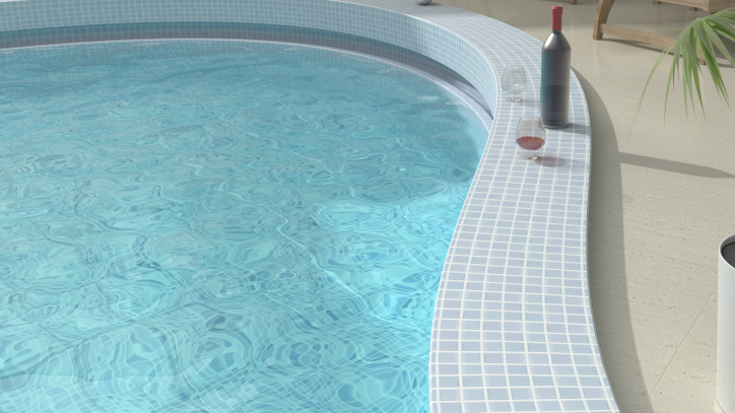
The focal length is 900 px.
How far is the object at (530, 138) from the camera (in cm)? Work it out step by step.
Edge pixels: (530, 116), (530, 156)
Actual size ≈ 13.0 cm
Size in pixels = 156 - 116 = 40 px
Depth = focal length * actual size / size in pixels = 900 * 13.0 / 40 = 292.5 cm
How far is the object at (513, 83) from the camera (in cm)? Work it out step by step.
Edge pixels: (514, 65), (514, 101)
Actual size ≈ 14.3 cm
Size in pixels = 101 - 65 = 36 px
Depth = focal length * actual size / size in pixels = 900 * 14.3 / 36 = 357.5 cm
